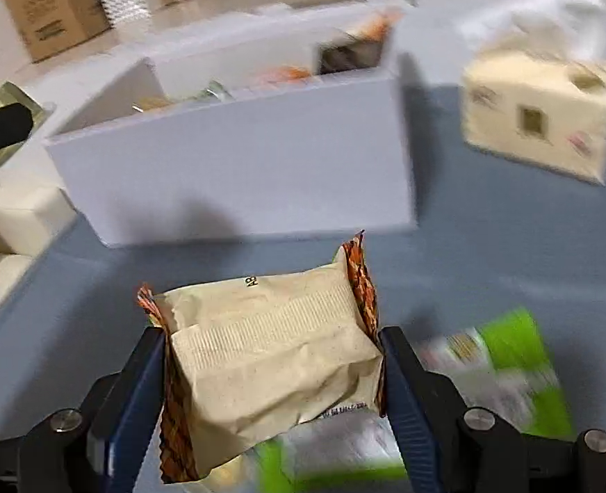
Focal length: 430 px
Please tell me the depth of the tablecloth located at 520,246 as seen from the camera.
Around 26.7 centimetres.

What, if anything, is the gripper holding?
The gripper is holding a beige packet with patterned ends.

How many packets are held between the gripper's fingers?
Just one

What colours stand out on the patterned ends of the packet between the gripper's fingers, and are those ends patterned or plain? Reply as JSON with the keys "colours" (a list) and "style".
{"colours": ["orange", "black"], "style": "patterned"}

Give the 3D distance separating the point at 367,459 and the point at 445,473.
Around 12.6 centimetres.

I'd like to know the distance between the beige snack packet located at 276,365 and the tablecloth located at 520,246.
Around 22.0 centimetres.

